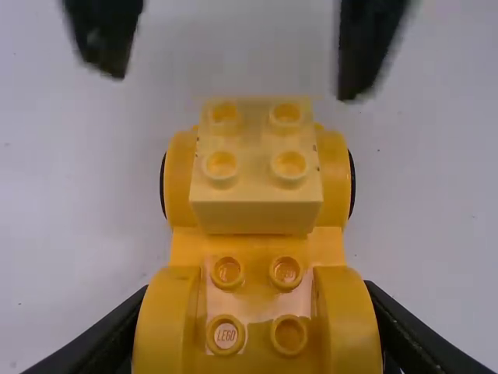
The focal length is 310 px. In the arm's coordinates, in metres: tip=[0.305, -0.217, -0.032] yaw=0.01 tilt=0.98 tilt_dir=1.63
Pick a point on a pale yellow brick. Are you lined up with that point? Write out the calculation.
Pale yellow brick: at (256, 211)
Going straight down, the gripper lands at: (257, 300)
Gap right in the image ≈ 0.002 m
Gap up in the image ≈ 0.015 m
Image right, in the arm's axes = (cos(yaw), sin(yaw)) = (cos(0.01), sin(0.01)) = (1.000, 0.010)
Image up, in the arm's axes = (-sin(yaw), cos(yaw)) = (-0.010, 1.000)
Move = gap right · image right + gap up · image up = 0.002 · (1.000, 0.010) + 0.015 · (-0.010, 1.000) = (0.002, 0.015) m
Goal = tip + move = (0.305, -0.217) + (0.002, 0.015) = (0.307, -0.202) m
Distance to move = √(0.002² + 0.015²) = 0.015 m
Lined up (within 0.02 m)? 0.015 < 0.02, so yes
